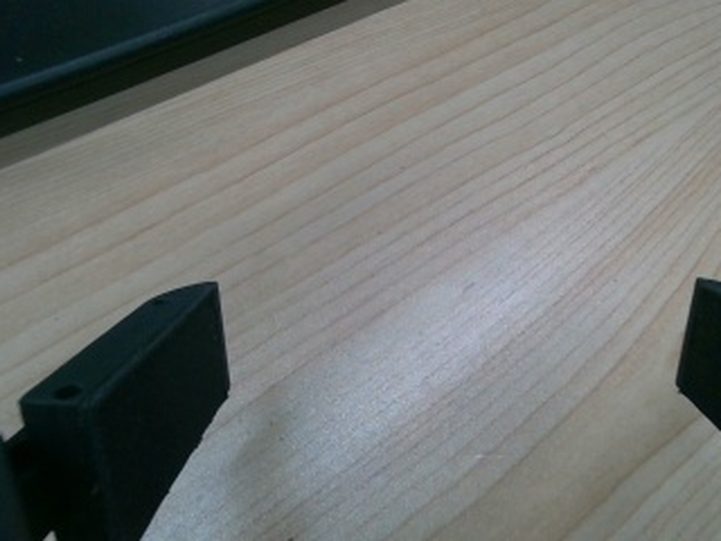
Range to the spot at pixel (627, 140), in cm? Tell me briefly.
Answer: 16.4 centimeters or so.
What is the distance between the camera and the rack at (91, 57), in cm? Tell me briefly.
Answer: 17.6 centimeters, roughly.
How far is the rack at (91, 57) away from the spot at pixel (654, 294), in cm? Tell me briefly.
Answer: Somewhere around 20.0 centimeters.
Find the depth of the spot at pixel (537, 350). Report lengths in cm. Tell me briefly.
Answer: Maybe 12.7 centimeters.
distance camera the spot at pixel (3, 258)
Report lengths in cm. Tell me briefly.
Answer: Roughly 14.5 centimeters from the viewpoint.
